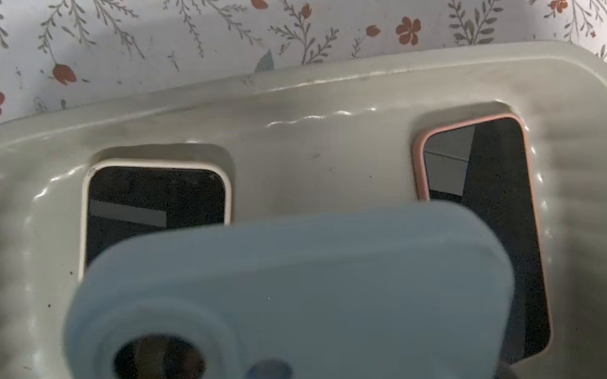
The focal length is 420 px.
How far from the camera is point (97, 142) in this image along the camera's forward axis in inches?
8.05

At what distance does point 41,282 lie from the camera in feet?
0.74

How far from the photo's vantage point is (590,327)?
27.5 cm

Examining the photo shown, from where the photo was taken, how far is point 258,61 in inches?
9.31

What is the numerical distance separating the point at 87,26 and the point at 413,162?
0.20m

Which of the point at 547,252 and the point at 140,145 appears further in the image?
the point at 547,252

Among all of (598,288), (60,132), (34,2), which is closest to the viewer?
(60,132)

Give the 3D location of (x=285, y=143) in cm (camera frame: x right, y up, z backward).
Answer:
(-1.0, 2.6, -24.1)

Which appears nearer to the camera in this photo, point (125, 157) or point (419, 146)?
point (125, 157)

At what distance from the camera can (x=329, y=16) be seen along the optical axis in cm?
24.1

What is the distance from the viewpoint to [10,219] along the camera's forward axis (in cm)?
21.2

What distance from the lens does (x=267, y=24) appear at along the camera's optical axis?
0.770 ft

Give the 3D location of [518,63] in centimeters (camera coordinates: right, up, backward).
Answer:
(10.5, 5.9, -20.4)

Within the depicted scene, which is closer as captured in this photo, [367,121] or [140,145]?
[140,145]

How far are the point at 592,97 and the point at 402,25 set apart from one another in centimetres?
10.9

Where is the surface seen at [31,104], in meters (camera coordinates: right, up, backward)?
(-0.143, 0.042, -0.216)

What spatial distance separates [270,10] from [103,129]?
113 mm

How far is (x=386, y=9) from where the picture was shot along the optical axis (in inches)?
9.73

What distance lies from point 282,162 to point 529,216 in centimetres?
16.2

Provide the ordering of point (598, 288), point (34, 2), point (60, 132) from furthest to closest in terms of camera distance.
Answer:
1. point (598, 288)
2. point (34, 2)
3. point (60, 132)

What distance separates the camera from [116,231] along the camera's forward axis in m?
0.22

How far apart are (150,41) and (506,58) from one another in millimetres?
184

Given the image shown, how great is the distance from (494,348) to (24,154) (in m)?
0.19
